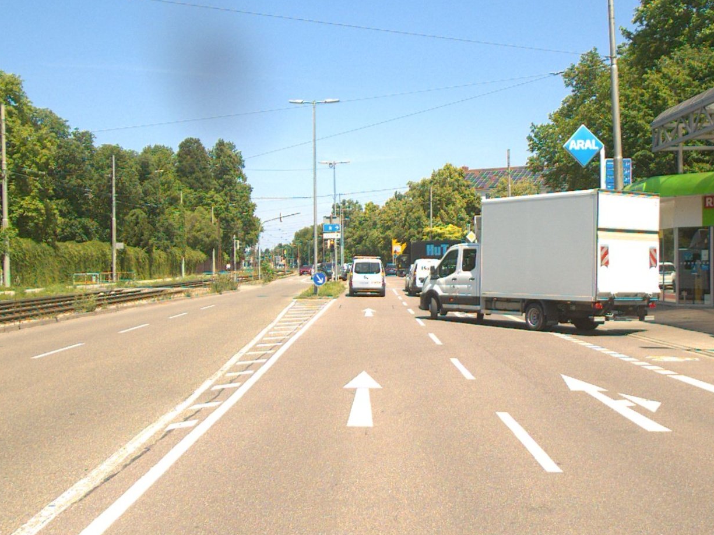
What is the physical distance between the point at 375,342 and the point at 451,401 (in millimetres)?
8449

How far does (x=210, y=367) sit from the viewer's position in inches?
572

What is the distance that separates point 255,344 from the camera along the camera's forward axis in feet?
60.8

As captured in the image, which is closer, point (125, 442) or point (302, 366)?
point (125, 442)

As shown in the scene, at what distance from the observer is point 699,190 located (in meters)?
27.8

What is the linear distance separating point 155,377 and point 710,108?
879 inches

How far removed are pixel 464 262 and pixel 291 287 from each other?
694 inches

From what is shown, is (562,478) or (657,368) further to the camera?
(657,368)

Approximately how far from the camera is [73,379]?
13338 millimetres

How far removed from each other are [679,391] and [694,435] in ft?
10.7

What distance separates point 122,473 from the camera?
712cm

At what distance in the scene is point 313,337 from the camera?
20093 mm

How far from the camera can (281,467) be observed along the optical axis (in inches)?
284

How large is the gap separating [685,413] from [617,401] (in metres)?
0.99

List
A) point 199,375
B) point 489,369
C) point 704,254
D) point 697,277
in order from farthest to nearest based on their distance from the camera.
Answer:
point 697,277 > point 704,254 > point 489,369 > point 199,375

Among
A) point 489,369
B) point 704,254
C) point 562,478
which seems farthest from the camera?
point 704,254

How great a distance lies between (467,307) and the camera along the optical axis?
86.7 feet

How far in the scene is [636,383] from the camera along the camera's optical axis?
12868 millimetres

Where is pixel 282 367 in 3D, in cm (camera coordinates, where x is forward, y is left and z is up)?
(1443, 114, -145)

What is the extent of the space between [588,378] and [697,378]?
5.09 feet

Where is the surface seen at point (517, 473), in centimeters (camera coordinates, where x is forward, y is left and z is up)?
(705, -121, -148)

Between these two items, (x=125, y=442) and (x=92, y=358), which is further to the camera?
(x=92, y=358)

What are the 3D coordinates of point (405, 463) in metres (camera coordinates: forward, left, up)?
(7.40, -0.39, -1.47)
